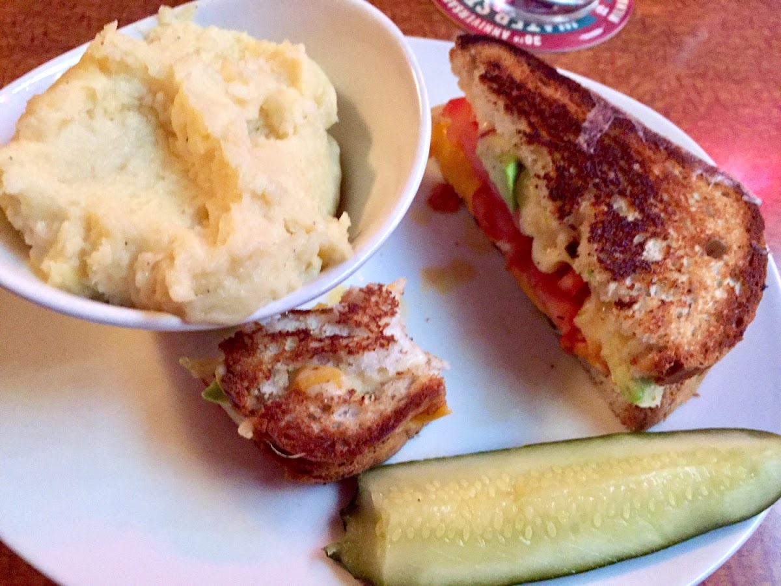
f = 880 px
**Question:** Depth of the spot at (342, 325) from the viewer, in cm? Round it. Just the number.
**Answer:** 23

**Question:** Which would the camera see as farther away: the spot at (271, 414) or the spot at (605, 288)?
**Answer:** spot at (605, 288)

**Question:** Along the viewing direction, how far away is the sandwich half at pixel (602, 226), in cm? Round it. Just the number.
**Answer:** 25

**Question:** What depth would a depth sensor at the camera report for the spot at (525, 458), in cm? Round it. Just the number.
**Answer:** 23

**Question:** Taking depth into account, what's the distance between the sandwich half at pixel (602, 226) and the spot at (342, 325), in cm? Round it. Just the number.
**Answer:** 8

